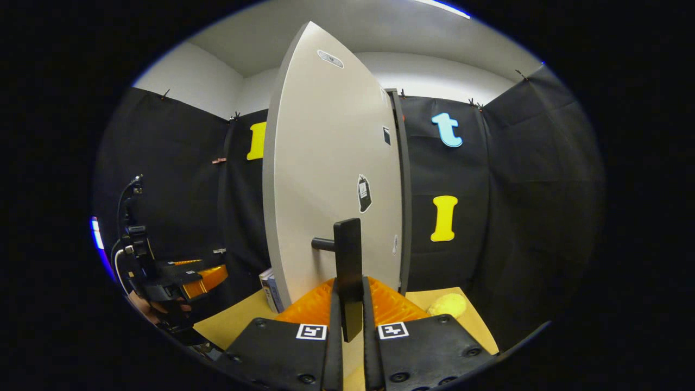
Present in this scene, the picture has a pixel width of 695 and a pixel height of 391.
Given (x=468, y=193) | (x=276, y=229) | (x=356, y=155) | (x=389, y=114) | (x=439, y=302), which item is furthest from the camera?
(x=468, y=193)

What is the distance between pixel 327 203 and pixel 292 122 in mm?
80

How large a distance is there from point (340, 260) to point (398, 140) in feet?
1.130

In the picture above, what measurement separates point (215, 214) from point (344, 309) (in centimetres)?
121.1

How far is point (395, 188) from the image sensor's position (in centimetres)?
31.9

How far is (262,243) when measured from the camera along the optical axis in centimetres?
96.8

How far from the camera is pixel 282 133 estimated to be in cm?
10.7

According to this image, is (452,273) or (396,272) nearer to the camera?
(396,272)

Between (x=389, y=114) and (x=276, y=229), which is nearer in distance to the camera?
(x=276, y=229)

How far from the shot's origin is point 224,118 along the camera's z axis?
0.910 m

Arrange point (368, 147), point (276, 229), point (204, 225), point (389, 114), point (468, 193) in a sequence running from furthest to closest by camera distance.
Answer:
point (204, 225) → point (468, 193) → point (389, 114) → point (368, 147) → point (276, 229)

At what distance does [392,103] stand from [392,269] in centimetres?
43.3

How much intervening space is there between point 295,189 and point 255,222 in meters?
1.014

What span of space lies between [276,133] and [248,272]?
124.6 centimetres

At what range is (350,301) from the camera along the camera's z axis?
10.3 cm

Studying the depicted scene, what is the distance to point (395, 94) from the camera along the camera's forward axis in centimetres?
35.9

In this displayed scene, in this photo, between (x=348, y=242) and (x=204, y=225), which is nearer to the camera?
(x=348, y=242)

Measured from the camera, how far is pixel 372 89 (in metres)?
0.264

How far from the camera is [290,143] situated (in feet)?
0.372

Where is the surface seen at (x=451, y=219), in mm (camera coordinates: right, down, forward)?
(538, 119, 792)

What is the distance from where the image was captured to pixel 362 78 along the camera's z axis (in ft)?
0.774

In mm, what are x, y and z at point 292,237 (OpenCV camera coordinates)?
(-38, 29, 112)

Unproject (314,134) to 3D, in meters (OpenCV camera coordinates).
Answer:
(-0.029, -0.062, 0.134)
